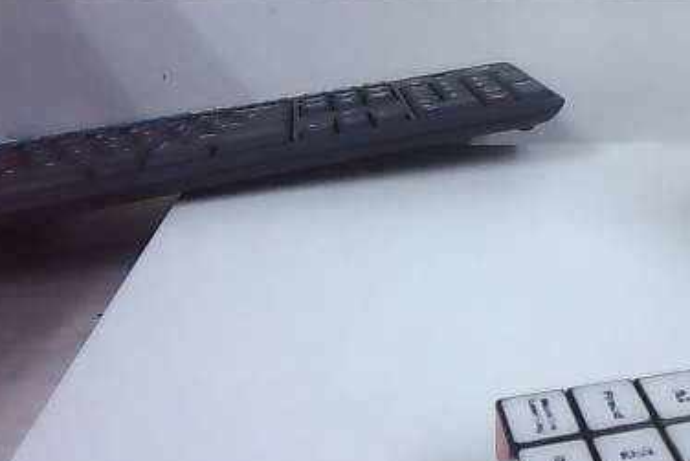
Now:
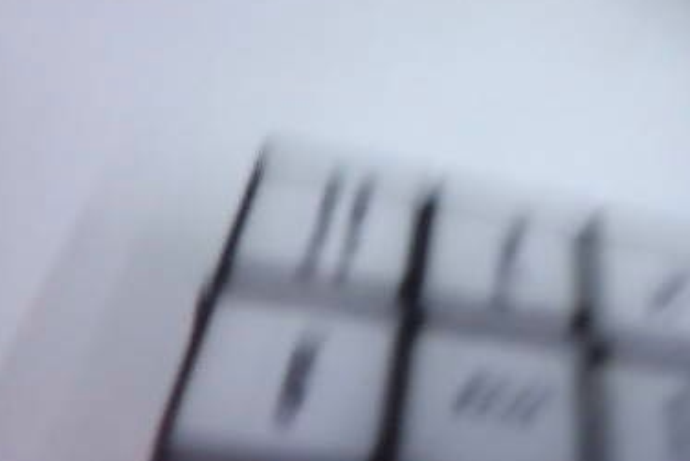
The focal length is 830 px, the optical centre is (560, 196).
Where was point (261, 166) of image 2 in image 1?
[501, 403]
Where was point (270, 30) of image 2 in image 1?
[478, 334]
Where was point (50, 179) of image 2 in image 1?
[403, 431]
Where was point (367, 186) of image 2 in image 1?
[559, 401]
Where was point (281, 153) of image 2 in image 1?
[508, 395]
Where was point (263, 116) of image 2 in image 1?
[492, 379]
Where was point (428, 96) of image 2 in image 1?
[574, 348]
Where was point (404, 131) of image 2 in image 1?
[568, 369]
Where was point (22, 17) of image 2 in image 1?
[355, 358]
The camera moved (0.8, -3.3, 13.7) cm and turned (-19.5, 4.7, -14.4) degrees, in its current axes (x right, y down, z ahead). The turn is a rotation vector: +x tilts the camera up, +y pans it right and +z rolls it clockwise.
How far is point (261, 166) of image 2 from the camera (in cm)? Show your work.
Same point in image 1: (501, 403)
Lens distortion: small
With the camera's turn undone = (501, 403) rotated by (19.5, -4.7, 14.4) degrees = (420, 90)
Shift in x = 420 - 261 = 159 px
Pixels from centre = 420 - 560 = -140 px
Depth = (focal length * move right - pixels from centre * move ahead) / shift = (830 * 0.8 - (-140) * 13.7) / 159 = (664 - (-1918)) / 159 = 2582 / 159 = 16.2 cm
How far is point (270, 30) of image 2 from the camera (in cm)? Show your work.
Same point in image 1: (478, 334)
Lens distortion: small
With the camera's turn undone = (478, 334) rotated by (19.5, -4.7, 14.4) degrees = (411, 17)
Shift in x = 411 - 270 = 141 px
Pixels from centre = 411 - 560 = -149 px
Depth = (focal length * move right - pixels from centre * move ahead) / shift = (830 * 0.8 - (-149) * 13.7) / 141 = (664 - (-2041.3)) / 141 = 2705.3 / 141 = 19.2 cm
